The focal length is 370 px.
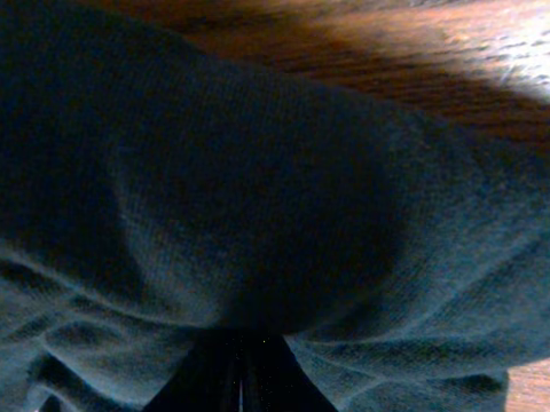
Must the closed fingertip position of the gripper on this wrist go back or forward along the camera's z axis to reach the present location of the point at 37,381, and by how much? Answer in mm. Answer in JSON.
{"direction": "forward", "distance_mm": 31}

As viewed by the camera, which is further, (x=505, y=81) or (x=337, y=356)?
(x=337, y=356)

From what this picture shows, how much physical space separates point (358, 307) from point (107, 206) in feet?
0.21

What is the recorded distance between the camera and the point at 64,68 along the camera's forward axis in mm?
73

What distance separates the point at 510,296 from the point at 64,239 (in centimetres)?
10.8

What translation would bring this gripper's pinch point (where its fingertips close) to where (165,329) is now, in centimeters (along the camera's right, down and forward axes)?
(-2.1, 0.0, 0.6)

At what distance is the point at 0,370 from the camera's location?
121 mm

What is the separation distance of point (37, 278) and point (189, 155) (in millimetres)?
56

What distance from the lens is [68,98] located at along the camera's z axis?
7.7 cm

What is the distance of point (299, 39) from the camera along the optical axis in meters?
0.07

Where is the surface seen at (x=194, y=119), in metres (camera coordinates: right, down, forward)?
(-0.016, -0.018, 0.074)

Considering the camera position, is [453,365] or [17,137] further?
[453,365]

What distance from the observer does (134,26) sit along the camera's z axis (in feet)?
0.23

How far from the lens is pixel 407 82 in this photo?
0.230 feet

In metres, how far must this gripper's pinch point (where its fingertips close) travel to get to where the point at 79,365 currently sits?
0.06

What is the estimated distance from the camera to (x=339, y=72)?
0.231 ft

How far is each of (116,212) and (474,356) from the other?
0.331 feet

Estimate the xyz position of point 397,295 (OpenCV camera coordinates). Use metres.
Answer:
(0.029, 0.022, 0.092)

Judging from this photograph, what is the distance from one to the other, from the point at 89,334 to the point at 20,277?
2.7cm

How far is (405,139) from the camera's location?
0.265 ft

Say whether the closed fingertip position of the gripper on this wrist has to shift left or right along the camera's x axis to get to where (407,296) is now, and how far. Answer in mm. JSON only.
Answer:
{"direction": "right", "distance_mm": 41}

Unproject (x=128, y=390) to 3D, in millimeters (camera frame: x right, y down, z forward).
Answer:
(-47, 60, 116)

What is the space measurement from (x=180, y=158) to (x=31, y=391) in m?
0.12

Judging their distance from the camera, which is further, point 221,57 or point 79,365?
point 79,365

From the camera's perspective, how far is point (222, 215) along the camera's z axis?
0.08 m
